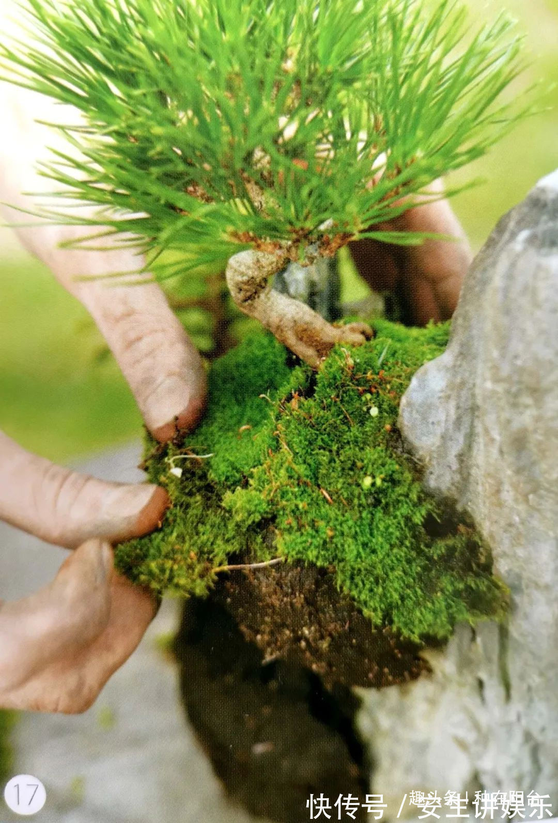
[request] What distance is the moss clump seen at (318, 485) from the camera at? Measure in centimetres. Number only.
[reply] 14.8
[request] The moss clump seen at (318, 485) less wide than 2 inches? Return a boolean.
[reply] false
